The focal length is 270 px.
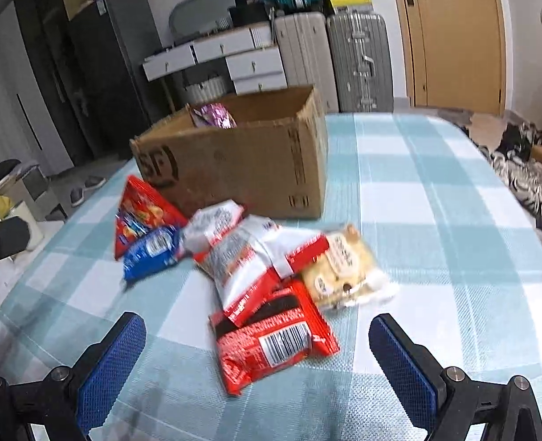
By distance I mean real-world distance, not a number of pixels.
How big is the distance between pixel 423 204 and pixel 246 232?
0.701ft

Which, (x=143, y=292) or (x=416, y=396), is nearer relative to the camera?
(x=416, y=396)

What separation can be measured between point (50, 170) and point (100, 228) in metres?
3.78

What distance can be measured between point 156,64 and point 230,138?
208.5cm

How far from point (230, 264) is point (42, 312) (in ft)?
0.94

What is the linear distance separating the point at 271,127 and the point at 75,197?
238.0 centimetres

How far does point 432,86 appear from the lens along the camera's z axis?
73.59 inches

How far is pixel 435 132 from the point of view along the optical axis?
449mm

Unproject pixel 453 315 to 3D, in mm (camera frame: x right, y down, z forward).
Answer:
(147, 72, 174)

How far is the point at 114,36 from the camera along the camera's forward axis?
152.5cm

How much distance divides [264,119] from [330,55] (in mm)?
1657

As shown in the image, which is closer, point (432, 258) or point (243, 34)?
point (432, 258)

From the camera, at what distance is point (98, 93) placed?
6.369ft

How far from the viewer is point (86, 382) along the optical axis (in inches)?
2.15

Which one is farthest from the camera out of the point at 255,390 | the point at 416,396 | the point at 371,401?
the point at 255,390

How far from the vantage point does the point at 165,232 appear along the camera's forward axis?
28.1cm

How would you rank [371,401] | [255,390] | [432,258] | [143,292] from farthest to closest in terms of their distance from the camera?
[143,292], [432,258], [255,390], [371,401]

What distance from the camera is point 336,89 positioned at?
71.16 inches

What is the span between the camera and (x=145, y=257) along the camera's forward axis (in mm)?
264

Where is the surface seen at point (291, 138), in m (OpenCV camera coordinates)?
(0.020, -0.076, 0.243)

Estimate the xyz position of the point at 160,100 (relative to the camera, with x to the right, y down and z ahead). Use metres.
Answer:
(-0.942, -1.062, 2.079)

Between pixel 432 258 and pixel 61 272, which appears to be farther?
pixel 61 272

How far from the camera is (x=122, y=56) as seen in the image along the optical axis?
5.394 ft
